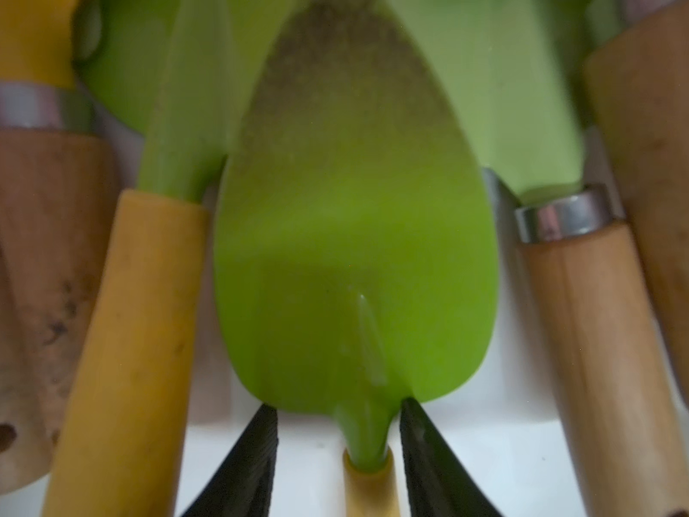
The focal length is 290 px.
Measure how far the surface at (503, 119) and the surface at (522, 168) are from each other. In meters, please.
0.011 m
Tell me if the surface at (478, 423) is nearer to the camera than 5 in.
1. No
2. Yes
2.
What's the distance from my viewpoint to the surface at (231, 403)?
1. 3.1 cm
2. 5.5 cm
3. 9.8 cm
3.
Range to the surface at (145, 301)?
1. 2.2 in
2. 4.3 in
1.
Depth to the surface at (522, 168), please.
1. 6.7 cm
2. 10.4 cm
1.
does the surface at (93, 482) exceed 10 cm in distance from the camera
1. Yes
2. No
2.
